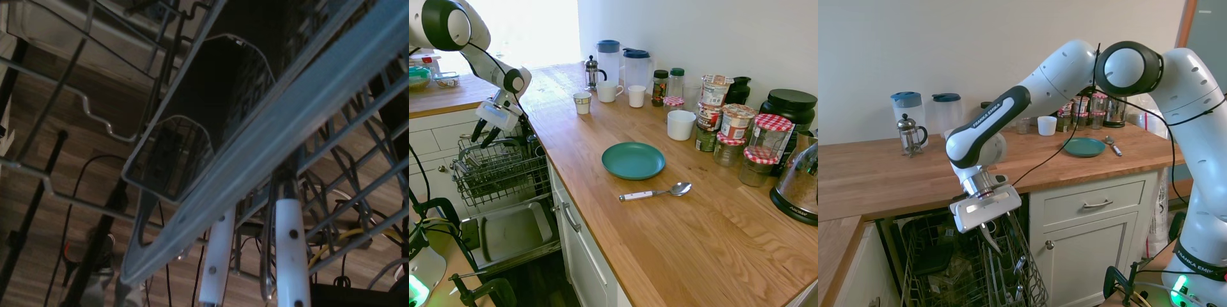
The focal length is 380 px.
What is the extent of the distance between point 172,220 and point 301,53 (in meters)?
0.093

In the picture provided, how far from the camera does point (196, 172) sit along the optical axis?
0.243 meters

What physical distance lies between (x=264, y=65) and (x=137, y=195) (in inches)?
53.80

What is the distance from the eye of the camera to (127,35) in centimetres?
68.4

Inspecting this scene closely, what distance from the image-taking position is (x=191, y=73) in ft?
0.821

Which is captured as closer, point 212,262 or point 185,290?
point 212,262

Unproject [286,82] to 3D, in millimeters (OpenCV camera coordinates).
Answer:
(36, -34, 179)

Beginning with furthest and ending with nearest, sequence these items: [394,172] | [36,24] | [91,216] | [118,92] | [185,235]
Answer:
1. [91,216]
2. [118,92]
3. [36,24]
4. [394,172]
5. [185,235]

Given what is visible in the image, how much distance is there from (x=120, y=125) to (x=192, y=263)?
0.849m

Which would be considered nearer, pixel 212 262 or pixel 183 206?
pixel 183 206

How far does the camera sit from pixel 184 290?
6.457ft

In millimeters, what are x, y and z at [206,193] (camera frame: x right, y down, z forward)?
(-1, 13, 134)

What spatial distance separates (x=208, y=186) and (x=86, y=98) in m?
0.211

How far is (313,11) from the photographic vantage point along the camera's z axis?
19.0 cm

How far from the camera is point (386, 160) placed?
1.277 metres

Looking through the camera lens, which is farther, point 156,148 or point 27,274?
point 27,274

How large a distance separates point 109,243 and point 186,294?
20.93 inches

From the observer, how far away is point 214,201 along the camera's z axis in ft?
0.395

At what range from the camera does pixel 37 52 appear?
1092 mm

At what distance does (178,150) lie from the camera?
286mm

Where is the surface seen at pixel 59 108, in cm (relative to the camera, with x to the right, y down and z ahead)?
(-47.8, -15.0, 122.2)

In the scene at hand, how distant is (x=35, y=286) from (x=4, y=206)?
0.670 meters

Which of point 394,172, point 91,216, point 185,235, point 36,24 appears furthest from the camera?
point 91,216
